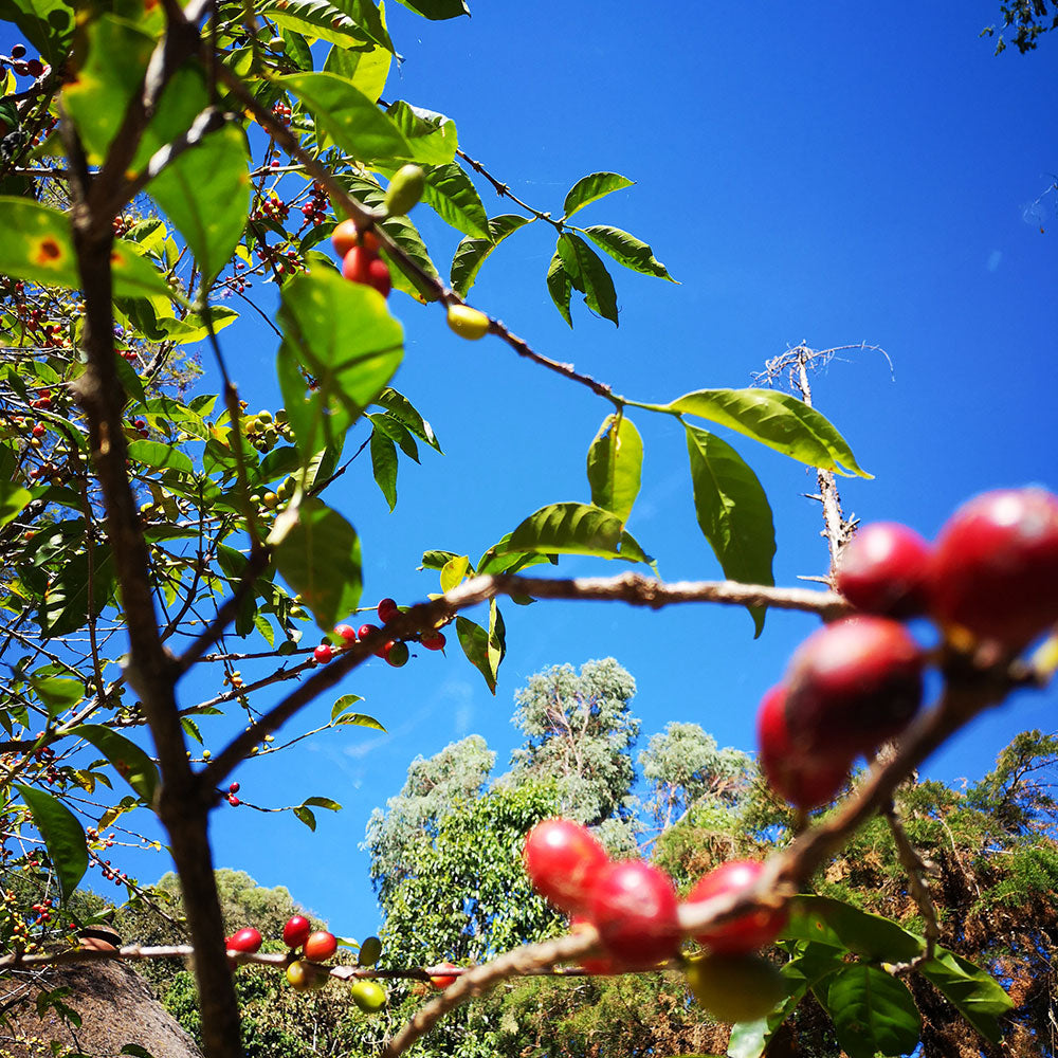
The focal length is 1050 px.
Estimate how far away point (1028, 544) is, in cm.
9.7
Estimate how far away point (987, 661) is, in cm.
9.2
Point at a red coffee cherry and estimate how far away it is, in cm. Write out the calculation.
Position in the image: (852, 688)
Opposite edges: (794, 752), (905, 628)
Apparent size = √((905 - 794)² + (752 - 628)²) = 166 px
Actual size ≈ 1.6 cm
Distance from the camera = focal length · actual size / apparent size = 1050 · 1.6 / 166 = 10.1 cm
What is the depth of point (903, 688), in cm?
10.0
